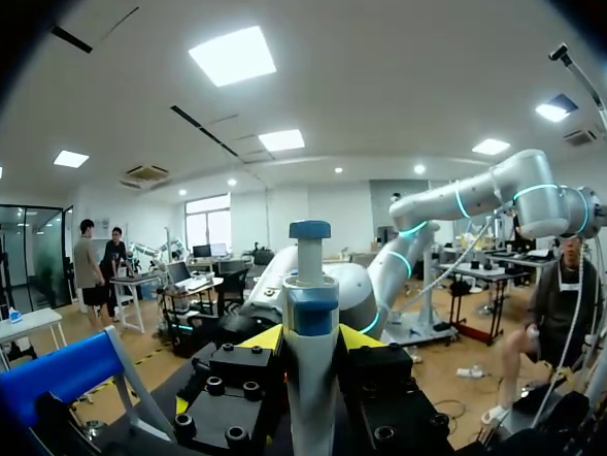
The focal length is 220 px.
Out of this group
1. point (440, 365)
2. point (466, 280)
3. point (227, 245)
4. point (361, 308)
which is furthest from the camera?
point (227, 245)

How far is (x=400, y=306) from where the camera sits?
3020 millimetres

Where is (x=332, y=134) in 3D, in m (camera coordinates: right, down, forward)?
(0.421, -1.402, 3.049)

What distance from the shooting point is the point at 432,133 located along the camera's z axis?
2.781 metres

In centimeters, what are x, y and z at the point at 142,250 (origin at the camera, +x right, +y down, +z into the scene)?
(-203.5, 23.5, 221.4)

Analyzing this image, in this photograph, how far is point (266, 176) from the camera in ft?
15.194

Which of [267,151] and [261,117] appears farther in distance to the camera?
[267,151]

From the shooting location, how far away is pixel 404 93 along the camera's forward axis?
74.71 inches

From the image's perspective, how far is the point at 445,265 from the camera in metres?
2.190

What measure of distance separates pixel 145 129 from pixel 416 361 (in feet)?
12.539

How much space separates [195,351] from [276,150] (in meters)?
3.157

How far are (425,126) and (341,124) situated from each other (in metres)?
1.247

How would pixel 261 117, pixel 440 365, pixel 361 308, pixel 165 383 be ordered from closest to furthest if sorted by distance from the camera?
1. pixel 361 308
2. pixel 165 383
3. pixel 440 365
4. pixel 261 117

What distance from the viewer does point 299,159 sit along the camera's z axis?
151.17 inches

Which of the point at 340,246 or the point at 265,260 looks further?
the point at 340,246

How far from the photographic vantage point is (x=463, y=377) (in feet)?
3.509

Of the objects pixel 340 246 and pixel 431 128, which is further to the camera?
pixel 340 246

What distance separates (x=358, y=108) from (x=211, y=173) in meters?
2.985

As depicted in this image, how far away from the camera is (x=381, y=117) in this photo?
2.488 meters

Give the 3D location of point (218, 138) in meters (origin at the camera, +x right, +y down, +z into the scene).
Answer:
(-1.204, -1.291, 2.787)

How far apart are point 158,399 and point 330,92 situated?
8.504 feet

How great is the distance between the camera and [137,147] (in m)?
2.280

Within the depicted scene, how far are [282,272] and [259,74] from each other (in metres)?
1.901
